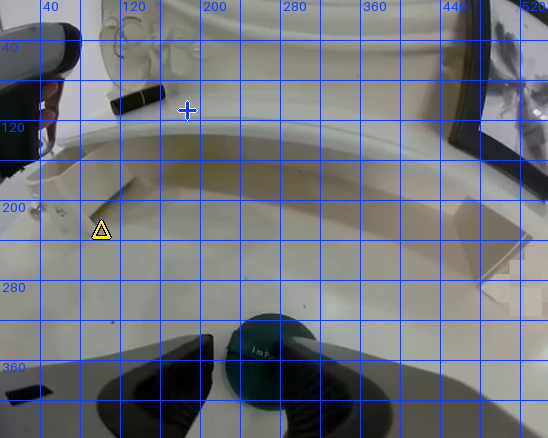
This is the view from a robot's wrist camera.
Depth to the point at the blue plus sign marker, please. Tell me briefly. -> Close to 145 millimeters.
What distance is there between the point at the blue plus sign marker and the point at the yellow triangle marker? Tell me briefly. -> About 160 millimeters apart.
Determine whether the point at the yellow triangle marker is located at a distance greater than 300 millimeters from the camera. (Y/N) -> N.
